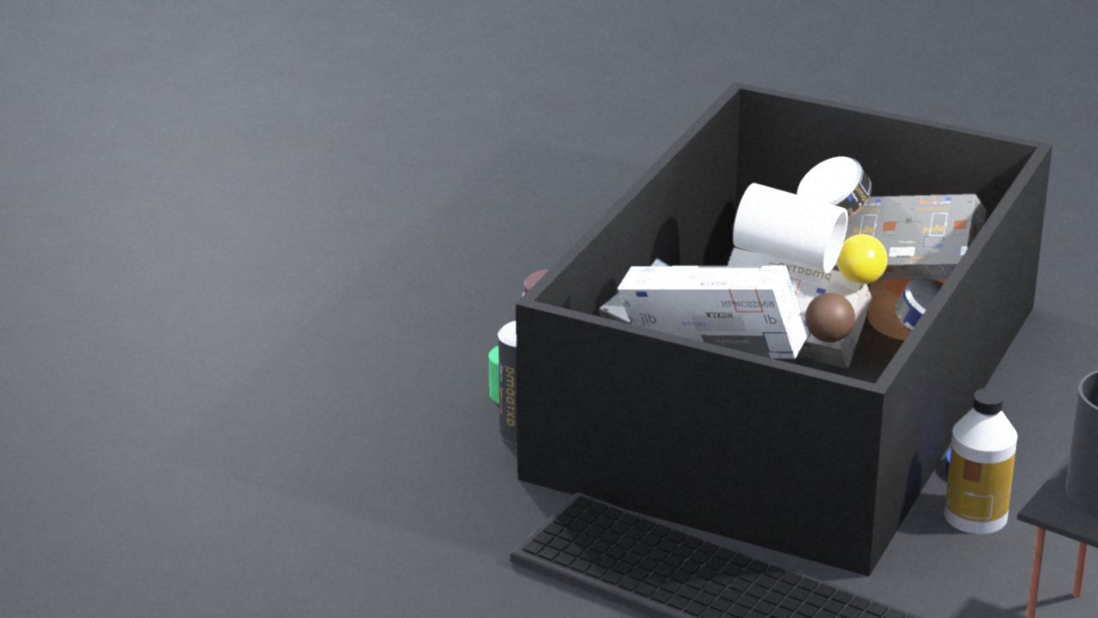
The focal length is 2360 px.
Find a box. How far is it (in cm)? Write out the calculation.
Pixel: (718, 306)
Edge pixels: (626, 312), (799, 312)
Apparent span = 799 - 626 = 173 px
Real span ≈ 18.6 cm
Distance = focal length · real span / apparent span = 2360 · 18.6 / 173 = 253.7 cm
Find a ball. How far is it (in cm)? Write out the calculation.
Pixel: (862, 259)
Edge pixels: (854, 282), (870, 237)
Apparent span = √((870 - 854)² + (282 - 237)²) = 48 px
Real span ≈ 5.4 cm
Distance = focal length · real span / apparent span = 2360 · 5.4 / 48 = 265.5 cm
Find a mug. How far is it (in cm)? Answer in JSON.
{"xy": [790, 227], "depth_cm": 263.1}
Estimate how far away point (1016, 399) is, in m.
2.69
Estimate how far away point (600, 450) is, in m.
2.48
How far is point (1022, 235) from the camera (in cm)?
271.1
